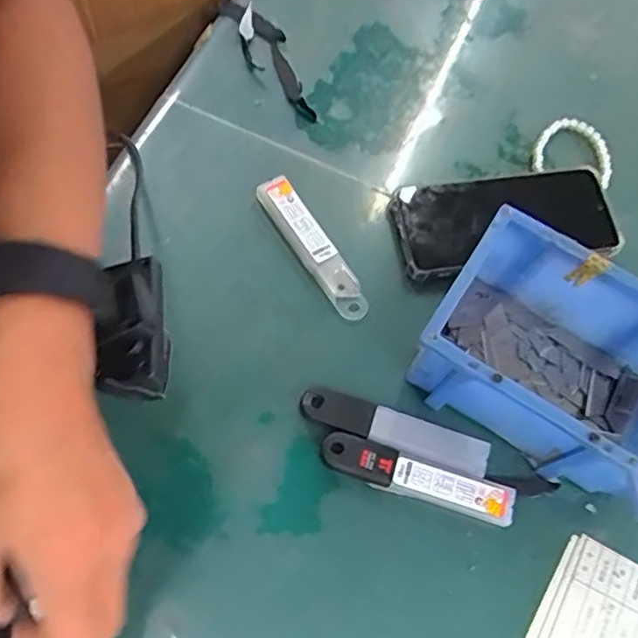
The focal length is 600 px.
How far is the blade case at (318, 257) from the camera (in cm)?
44.7
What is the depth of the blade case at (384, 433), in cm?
40.3
